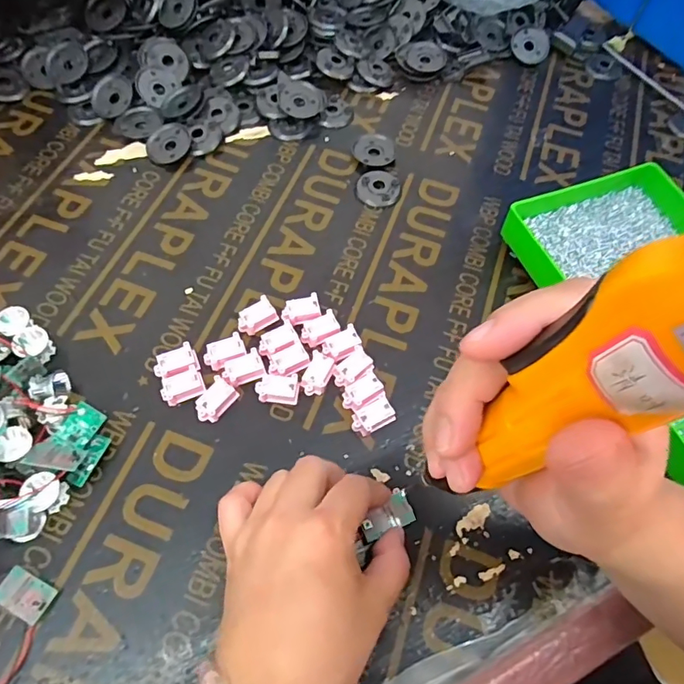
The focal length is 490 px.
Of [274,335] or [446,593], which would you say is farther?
[274,335]

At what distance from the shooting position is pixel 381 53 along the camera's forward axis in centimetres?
53.6

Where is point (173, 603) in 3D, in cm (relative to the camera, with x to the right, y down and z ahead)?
(-9.8, 15.2, 28.7)

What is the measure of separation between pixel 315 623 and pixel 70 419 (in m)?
0.206

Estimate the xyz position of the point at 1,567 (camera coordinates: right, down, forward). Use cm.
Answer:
(-20.0, 13.3, 28.9)

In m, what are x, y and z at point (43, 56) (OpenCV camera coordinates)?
(-0.295, -0.283, 0.486)

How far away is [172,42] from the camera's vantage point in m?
0.494

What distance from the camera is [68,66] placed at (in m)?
0.488

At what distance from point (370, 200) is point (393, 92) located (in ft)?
0.511

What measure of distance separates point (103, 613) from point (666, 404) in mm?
305

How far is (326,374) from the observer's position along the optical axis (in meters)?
0.347

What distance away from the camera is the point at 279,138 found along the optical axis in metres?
0.480

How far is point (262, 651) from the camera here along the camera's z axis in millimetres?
217

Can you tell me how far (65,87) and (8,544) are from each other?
0.418 m

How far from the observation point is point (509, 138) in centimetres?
48.8

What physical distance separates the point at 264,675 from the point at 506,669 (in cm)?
14.2

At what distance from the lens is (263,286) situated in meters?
0.393

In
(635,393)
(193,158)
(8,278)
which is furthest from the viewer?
(193,158)

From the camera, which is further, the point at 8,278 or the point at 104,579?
the point at 8,278

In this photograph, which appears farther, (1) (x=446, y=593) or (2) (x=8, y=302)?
(2) (x=8, y=302)

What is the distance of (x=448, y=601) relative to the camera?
29.5cm

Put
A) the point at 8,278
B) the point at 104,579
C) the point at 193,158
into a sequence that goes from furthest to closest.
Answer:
the point at 193,158 > the point at 8,278 > the point at 104,579

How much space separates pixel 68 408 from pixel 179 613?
0.479ft
